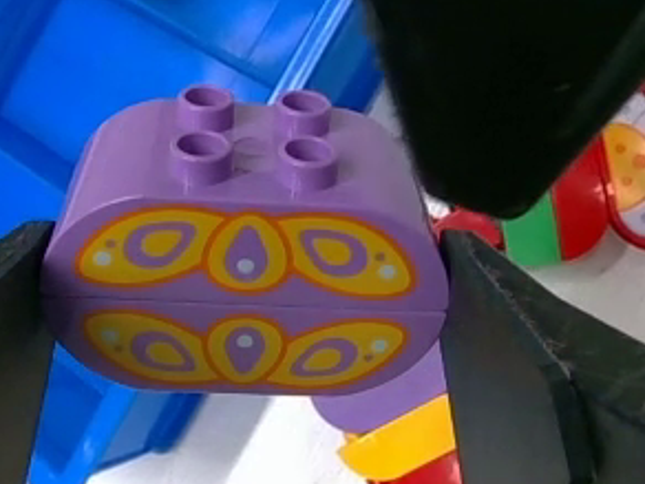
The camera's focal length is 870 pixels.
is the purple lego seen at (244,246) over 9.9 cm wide Nope.
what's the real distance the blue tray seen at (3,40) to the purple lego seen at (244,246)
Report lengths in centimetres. 34.0 cm.
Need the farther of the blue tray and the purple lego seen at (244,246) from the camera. The blue tray.
